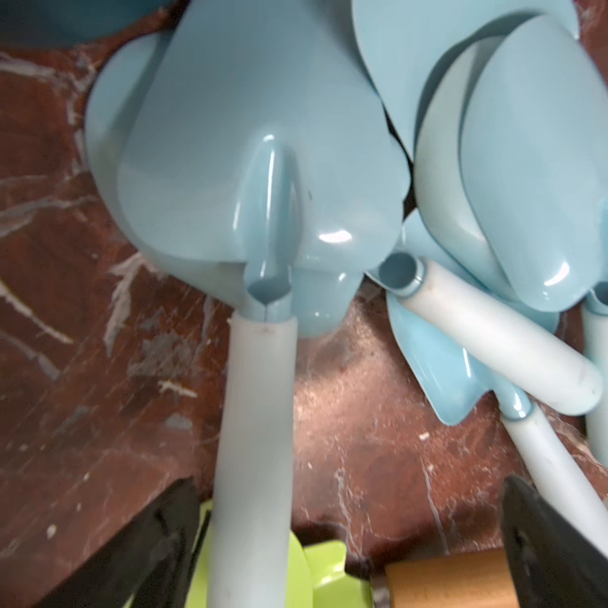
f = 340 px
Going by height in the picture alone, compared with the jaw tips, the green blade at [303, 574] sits lower.
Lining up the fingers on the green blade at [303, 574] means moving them 2 centimeters left and 7 centimeters down.
